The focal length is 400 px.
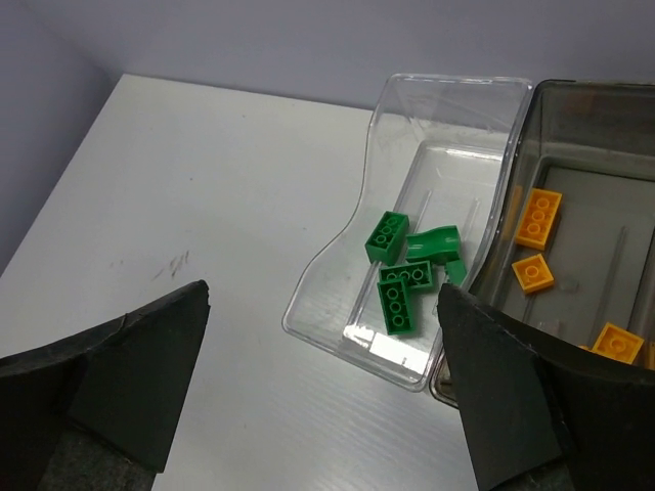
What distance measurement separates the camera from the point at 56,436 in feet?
0.229

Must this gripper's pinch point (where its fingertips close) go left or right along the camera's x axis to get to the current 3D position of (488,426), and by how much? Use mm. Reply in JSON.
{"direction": "right", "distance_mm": 44}

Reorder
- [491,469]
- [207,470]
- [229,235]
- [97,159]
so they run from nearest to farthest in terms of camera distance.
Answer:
[491,469], [207,470], [229,235], [97,159]

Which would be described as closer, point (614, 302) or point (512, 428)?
point (512, 428)

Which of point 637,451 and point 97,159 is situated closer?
point 637,451

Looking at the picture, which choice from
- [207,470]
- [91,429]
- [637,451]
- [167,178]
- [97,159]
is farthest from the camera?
[97,159]

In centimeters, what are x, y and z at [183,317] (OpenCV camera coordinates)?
(-4.8, 2.4, 12.7)

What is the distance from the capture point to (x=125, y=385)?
0.301ft

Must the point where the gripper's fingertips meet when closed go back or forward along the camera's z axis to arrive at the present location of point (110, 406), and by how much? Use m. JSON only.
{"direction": "back", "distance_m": 0.063}

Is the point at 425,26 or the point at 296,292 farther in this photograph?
the point at 296,292

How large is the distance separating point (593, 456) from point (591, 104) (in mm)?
186

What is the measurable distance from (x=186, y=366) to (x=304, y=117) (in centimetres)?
26.0

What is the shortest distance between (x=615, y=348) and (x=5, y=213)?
0.609 metres

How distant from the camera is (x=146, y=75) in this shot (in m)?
0.466

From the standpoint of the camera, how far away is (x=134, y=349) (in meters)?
0.096

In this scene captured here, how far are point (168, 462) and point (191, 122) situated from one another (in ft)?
1.001

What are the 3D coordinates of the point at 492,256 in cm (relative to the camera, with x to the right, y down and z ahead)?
(7.9, 0.6, 20.1)

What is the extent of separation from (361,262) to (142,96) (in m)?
0.354

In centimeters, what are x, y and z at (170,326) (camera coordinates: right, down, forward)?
(-4.8, 2.4, 11.6)

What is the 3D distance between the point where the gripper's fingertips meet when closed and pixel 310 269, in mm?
140

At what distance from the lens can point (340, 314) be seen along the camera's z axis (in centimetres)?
26.7

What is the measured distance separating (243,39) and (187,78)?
146mm

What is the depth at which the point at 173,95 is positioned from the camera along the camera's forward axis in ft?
1.424

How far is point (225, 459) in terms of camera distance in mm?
264

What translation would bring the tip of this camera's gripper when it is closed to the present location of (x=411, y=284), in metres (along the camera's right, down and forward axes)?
(0.052, 0.007, 0.097)

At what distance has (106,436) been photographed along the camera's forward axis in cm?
8.5

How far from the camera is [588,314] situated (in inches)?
8.17
